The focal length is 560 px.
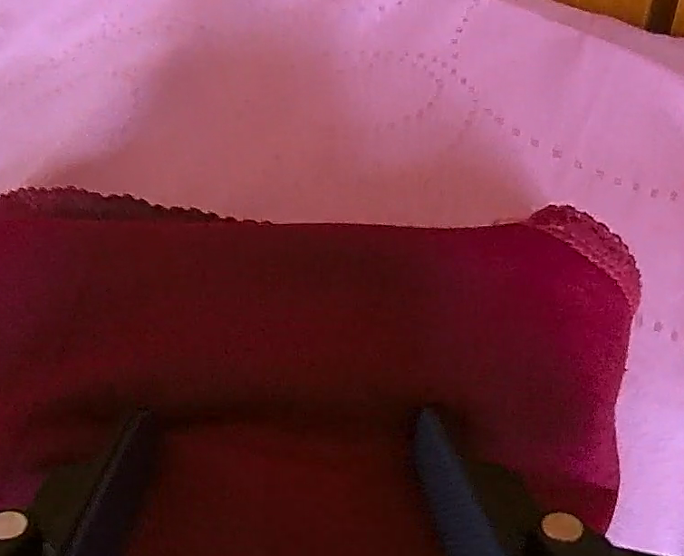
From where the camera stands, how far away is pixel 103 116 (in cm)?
24.9

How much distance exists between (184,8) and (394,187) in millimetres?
189

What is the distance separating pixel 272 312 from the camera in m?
0.129

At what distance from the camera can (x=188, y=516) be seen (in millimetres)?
103

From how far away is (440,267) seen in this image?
14.4 centimetres

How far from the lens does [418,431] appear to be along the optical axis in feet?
0.382

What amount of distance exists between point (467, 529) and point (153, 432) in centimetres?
6.5

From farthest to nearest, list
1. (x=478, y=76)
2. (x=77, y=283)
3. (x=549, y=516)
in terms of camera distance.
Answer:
1. (x=478, y=76)
2. (x=77, y=283)
3. (x=549, y=516)

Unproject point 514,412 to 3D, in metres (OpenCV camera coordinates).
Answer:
(0.041, 0.031, 0.125)

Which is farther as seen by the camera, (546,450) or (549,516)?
(546,450)

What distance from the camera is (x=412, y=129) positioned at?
0.718 ft

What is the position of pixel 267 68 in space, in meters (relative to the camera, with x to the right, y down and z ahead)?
(-0.034, -0.100, 0.254)

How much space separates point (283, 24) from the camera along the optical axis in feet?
0.891

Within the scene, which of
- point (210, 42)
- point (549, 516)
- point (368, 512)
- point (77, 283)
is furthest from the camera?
point (210, 42)

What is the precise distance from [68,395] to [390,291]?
0.080 metres

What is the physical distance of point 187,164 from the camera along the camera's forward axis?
0.743 feet

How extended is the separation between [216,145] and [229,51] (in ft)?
0.225

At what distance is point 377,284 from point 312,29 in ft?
0.593

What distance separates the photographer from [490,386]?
0.127m

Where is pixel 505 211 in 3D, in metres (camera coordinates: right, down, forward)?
(0.058, -0.023, 0.192)

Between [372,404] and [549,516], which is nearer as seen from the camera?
[549,516]

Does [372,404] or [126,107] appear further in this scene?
[126,107]

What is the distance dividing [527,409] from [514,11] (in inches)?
8.50
